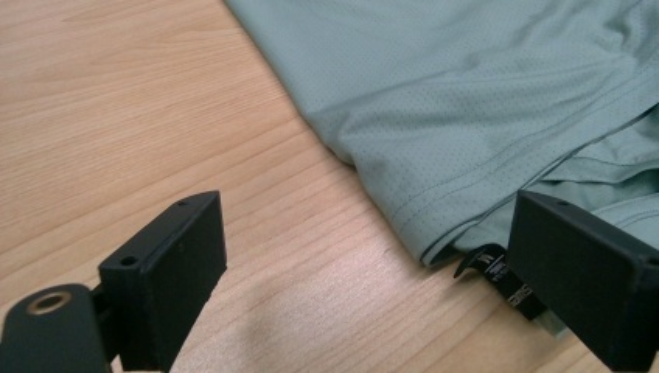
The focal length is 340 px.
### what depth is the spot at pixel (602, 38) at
Approximately 18.8 cm.

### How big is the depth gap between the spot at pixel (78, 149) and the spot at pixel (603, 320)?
Approximately 9.8 cm.

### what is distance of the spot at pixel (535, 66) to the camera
Approximately 17.4 cm.

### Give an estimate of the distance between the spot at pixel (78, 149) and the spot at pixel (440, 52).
Approximately 19.9 cm.

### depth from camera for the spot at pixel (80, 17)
Approximately 22.2 cm.

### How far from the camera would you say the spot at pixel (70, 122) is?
Approximately 17.2 cm.

